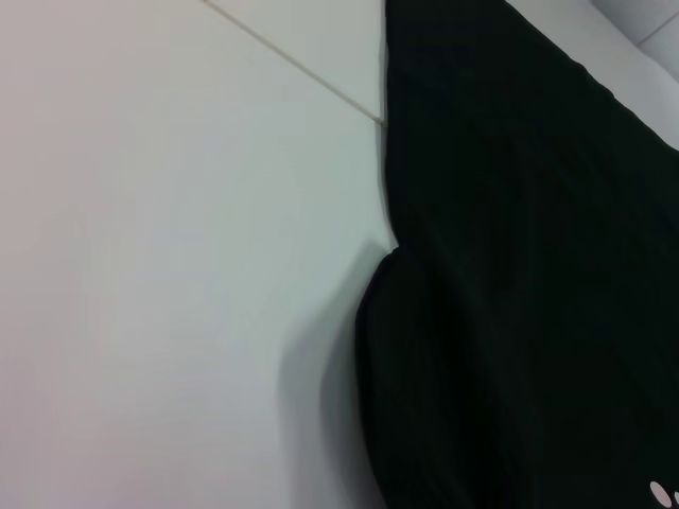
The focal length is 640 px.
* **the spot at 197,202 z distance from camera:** 22.4 cm
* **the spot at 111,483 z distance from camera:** 15.9 cm
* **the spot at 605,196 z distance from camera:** 47.7 cm
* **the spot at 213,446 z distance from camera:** 18.1 cm
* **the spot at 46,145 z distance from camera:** 19.7 cm
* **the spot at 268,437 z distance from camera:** 19.4 cm
